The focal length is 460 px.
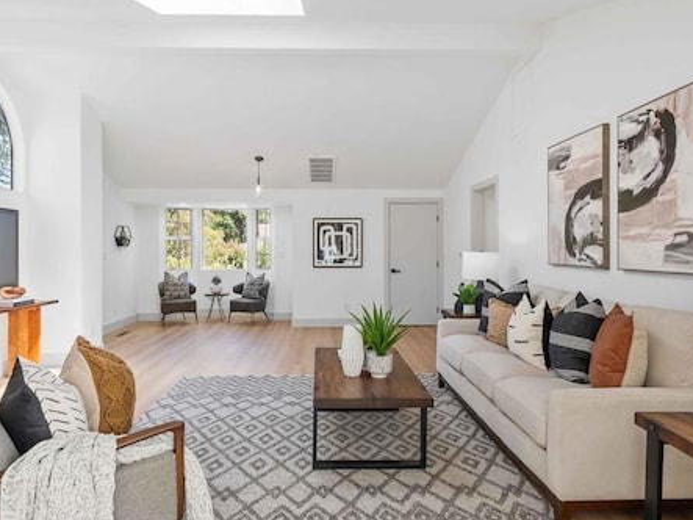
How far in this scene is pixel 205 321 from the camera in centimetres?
766

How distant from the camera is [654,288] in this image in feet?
9.24

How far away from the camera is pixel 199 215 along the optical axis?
27.6ft

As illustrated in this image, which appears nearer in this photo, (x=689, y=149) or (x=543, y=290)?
(x=689, y=149)

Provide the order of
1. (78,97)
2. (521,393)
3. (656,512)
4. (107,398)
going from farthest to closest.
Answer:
(78,97) > (521,393) > (107,398) > (656,512)

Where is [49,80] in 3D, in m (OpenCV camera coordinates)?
(-3.04, -1.83, 4.56)

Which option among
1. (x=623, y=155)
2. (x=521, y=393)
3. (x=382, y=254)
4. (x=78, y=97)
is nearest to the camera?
(x=521, y=393)

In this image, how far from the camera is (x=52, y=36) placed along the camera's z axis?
140 inches

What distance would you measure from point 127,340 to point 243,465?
13.9 feet

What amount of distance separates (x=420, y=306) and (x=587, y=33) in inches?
186

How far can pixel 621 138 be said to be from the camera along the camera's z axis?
119 inches

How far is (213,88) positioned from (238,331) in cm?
356

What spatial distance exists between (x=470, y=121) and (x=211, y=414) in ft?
14.2

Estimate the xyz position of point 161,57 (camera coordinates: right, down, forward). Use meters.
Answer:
(-1.81, -1.99, 4.38)

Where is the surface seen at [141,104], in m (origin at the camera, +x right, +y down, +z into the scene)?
(-2.31, -1.76, 5.06)

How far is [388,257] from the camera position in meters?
7.32

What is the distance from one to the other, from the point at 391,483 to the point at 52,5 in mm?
3844

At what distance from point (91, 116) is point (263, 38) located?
8.50ft

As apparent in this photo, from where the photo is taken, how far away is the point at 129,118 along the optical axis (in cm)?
530

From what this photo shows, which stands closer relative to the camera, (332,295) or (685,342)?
(685,342)

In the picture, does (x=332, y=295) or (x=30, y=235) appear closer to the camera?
(x=30, y=235)

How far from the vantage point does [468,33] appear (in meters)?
3.68

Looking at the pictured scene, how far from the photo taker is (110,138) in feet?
18.8
